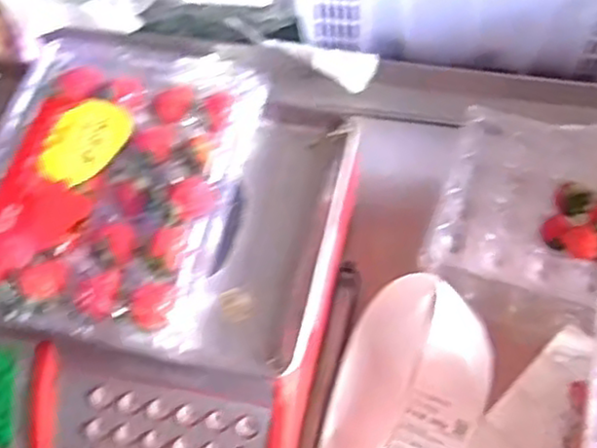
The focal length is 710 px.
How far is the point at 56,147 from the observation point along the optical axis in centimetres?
51.0

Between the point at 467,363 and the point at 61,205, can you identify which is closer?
the point at 61,205

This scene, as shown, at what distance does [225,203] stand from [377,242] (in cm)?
17.2

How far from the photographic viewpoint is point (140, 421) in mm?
522

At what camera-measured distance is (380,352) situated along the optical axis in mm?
595

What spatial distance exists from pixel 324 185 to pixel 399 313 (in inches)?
5.11

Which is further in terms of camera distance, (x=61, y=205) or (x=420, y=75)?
(x=420, y=75)

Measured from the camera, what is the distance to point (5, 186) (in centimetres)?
49.7

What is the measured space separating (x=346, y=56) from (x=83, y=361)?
0.40 meters

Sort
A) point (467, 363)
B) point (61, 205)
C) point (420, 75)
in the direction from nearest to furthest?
point (61, 205), point (467, 363), point (420, 75)

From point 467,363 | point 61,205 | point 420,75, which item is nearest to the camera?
point 61,205

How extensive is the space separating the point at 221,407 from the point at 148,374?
57mm

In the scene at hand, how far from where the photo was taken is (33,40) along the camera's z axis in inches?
30.14

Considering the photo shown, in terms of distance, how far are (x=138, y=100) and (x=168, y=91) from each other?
2.5cm

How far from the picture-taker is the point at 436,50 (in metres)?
0.72

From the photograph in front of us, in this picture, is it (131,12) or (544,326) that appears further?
(131,12)

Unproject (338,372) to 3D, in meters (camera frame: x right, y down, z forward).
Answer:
(0.035, 0.127, 0.598)

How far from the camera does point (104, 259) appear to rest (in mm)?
489

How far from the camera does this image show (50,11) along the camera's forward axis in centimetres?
77.3

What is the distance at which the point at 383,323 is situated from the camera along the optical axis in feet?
1.95

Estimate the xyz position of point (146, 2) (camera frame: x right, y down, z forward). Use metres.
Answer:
(-0.163, -0.240, 0.806)

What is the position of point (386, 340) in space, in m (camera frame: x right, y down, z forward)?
(0.075, 0.099, 0.594)

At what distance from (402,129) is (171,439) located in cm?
37.7
